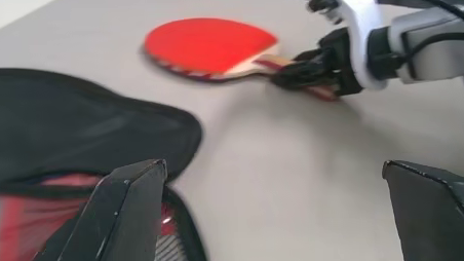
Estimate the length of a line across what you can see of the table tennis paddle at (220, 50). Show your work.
Real size ≈ 17.5 cm
Endpoints: (145, 50), (278, 50)
Size in the image = 278 - 145 = 133 px
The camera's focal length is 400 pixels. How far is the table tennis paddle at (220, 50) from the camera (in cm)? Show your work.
Depth = focal length × real size / size in the image = 400 × 17.5 / 133 = 52.6 cm
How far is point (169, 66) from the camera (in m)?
0.49
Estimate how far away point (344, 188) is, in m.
0.34
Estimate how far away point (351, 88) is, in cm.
41.0
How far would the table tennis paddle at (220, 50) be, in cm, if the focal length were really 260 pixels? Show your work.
Depth = focal length × real size / size in the image = 260 × 17.5 / 133 = 34.2 cm
